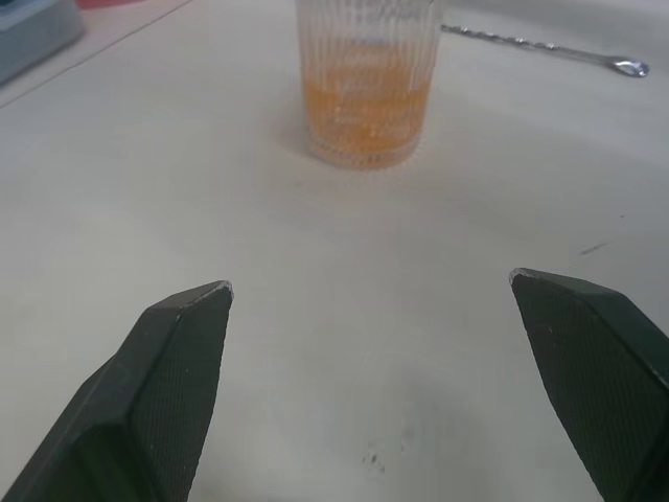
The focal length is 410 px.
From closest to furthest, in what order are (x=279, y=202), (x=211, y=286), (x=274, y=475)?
(x=211, y=286), (x=274, y=475), (x=279, y=202)

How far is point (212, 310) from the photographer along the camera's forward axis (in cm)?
8.9

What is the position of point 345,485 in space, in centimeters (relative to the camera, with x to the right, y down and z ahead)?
(0.4, 7.1, 12.5)

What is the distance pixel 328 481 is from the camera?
0.411 feet

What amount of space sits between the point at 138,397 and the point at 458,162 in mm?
198

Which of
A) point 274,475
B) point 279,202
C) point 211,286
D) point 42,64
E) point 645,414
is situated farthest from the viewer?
point 42,64

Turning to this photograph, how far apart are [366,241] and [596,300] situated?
0.118 m

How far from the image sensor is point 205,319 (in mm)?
84

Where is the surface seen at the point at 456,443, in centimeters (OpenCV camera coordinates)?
(3.8, 6.0, 12.7)

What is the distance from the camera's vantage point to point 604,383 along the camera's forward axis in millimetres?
68

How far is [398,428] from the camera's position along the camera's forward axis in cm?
13.4

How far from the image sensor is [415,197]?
0.203m

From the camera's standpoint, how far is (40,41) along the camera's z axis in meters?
0.283

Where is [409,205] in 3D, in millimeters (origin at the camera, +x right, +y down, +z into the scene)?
(37, -22, 200)

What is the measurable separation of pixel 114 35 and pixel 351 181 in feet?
0.814

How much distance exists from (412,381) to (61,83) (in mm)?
298

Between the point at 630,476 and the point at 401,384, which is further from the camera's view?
the point at 401,384

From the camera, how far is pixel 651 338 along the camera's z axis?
0.064m

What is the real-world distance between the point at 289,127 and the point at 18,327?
6.45 inches

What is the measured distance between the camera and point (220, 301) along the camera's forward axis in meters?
0.094

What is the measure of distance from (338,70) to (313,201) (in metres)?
0.061

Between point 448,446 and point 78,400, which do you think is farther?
point 448,446

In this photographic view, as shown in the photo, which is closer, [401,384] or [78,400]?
[78,400]
